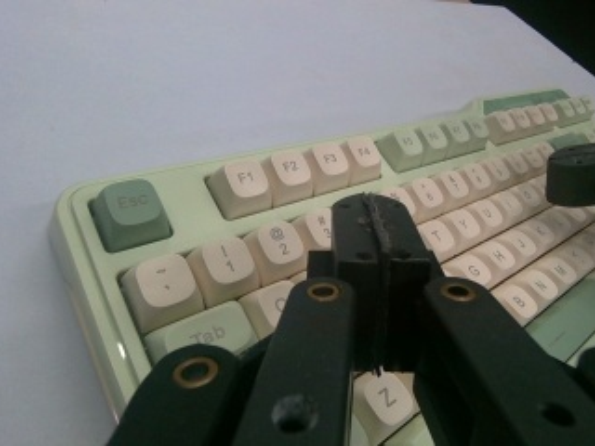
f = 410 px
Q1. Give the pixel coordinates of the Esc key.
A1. (129, 212)

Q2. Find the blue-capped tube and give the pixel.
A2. This image doesn't seem to have a blue-capped tube in it.

